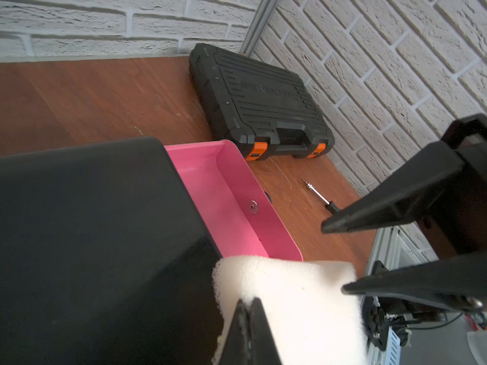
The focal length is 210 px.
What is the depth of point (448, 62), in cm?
47.5
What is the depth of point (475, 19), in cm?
42.9
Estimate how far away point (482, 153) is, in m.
0.11
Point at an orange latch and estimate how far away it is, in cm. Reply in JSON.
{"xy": [260, 147], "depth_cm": 43.4}
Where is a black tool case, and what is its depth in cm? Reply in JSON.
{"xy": [262, 110], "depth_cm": 46.6}
